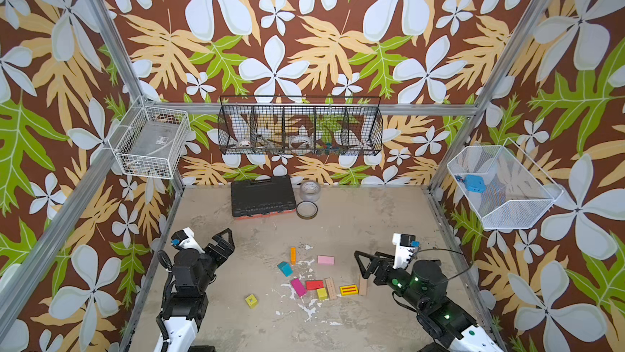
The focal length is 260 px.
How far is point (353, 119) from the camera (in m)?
0.966
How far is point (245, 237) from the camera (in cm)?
105.3
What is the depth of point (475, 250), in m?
0.984
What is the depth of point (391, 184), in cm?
126.4
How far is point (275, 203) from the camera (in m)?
1.091
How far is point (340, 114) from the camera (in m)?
0.950
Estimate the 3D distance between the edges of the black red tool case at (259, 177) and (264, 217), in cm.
21.5
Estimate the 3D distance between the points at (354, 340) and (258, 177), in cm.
77.9
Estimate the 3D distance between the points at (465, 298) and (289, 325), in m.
0.612
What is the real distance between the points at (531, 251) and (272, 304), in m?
0.777
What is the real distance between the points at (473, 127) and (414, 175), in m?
0.293
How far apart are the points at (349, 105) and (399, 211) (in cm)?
50.0
